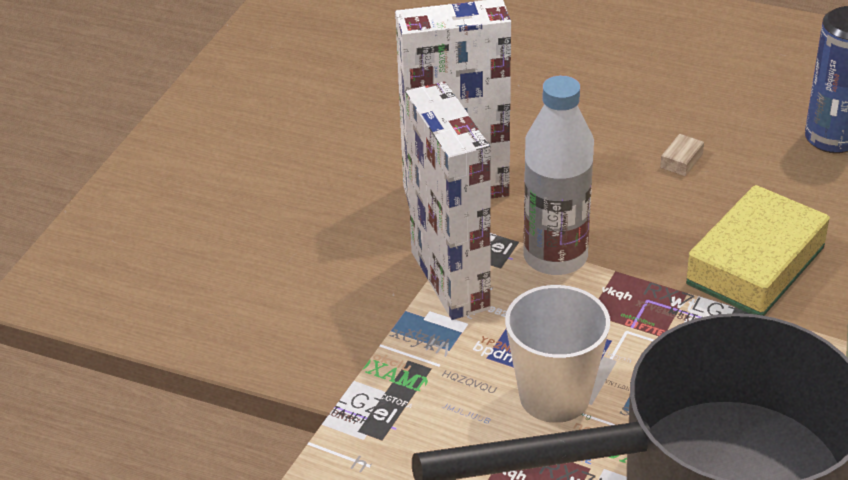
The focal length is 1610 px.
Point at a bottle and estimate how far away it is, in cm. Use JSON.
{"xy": [558, 182], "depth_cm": 132.4}
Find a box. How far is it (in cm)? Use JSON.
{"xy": [449, 199], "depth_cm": 126.5}
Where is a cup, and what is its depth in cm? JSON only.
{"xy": [556, 333], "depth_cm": 127.9}
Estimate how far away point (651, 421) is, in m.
1.246
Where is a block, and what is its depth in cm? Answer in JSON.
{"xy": [682, 154], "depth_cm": 148.9}
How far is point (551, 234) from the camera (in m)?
1.362
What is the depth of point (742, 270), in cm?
133.6
